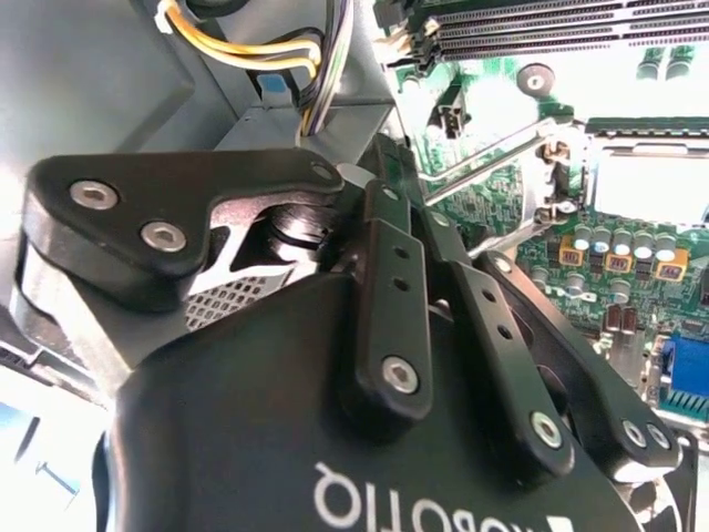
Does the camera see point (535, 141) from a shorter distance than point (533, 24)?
no
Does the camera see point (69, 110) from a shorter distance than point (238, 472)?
no
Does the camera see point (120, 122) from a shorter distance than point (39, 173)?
no
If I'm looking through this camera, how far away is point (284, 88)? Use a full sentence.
The z-distance from the camera to point (284, 88) is 20.7 centimeters.
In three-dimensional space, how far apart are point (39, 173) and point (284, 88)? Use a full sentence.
Going straight from point (39, 173) to point (284, 88) covers 15.1 centimeters.
